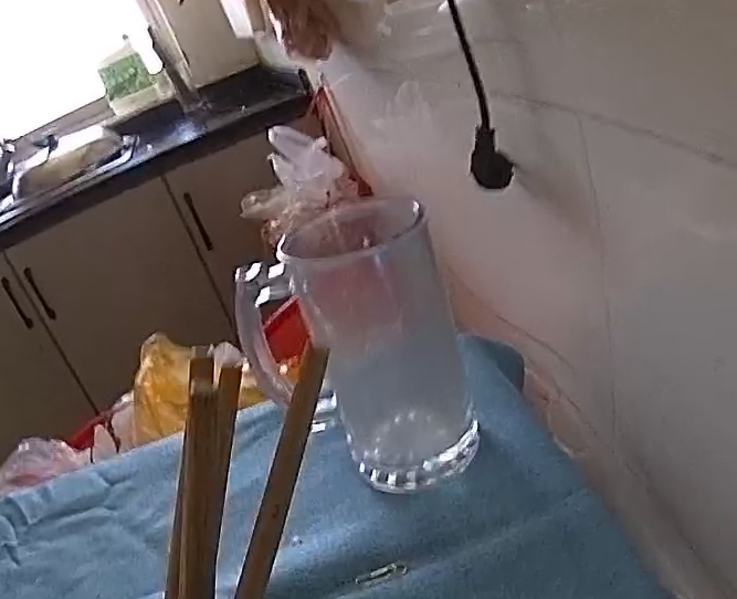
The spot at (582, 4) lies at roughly 374 mm from the camera.
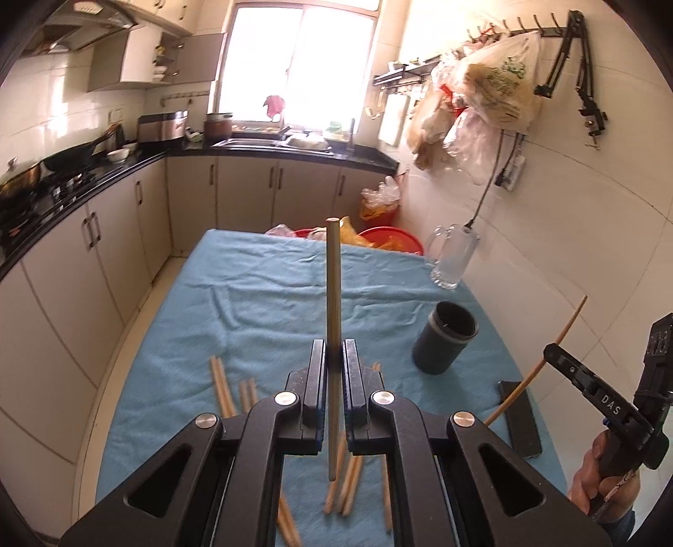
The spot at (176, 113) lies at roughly 1093 mm from the camera.
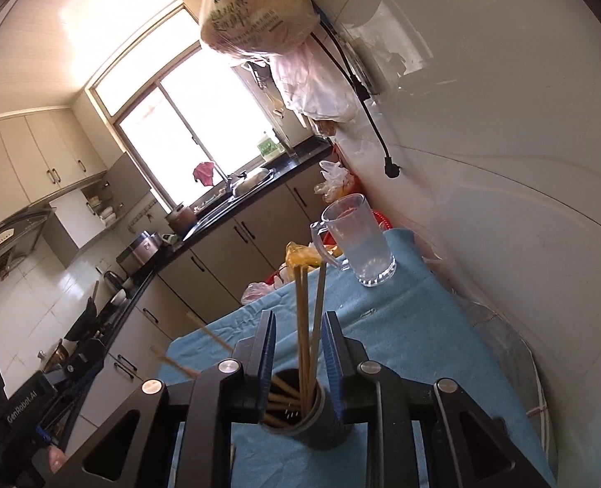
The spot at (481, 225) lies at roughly 339 mm from the camera.
